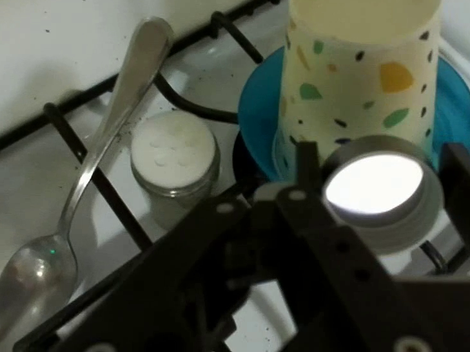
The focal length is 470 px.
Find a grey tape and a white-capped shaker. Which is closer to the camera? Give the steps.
Grey tape: pixel (401, 237), depth ≈ 16.1 cm
White-capped shaker: pixel (176, 150), depth ≈ 21.8 cm
Comparison: 16.1 < 21.8
Closer to the camera: grey tape
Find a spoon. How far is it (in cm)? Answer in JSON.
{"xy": [117, 114], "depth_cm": 25.1}
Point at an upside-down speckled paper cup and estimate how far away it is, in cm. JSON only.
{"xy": [358, 76], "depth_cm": 17.8}
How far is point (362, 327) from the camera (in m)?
0.073
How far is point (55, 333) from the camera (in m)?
0.219
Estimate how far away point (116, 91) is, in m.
0.253
